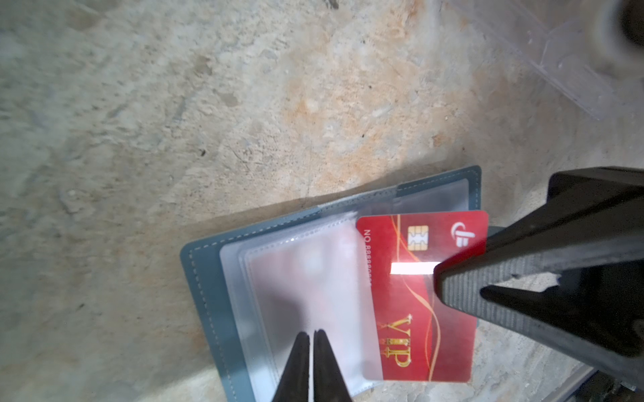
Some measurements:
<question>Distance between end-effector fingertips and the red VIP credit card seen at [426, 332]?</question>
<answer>About 6.2 cm</answer>
